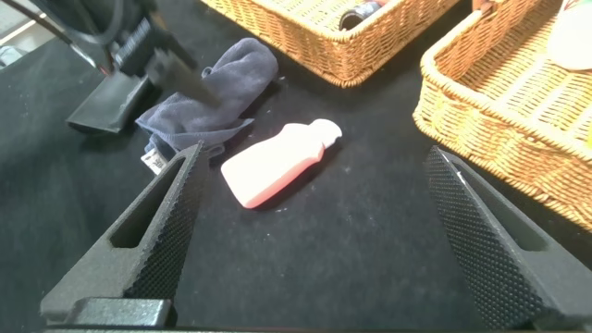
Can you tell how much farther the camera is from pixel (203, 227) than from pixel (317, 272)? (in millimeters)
45 mm

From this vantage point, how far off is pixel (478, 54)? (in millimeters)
296 mm

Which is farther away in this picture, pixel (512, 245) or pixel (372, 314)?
pixel (372, 314)

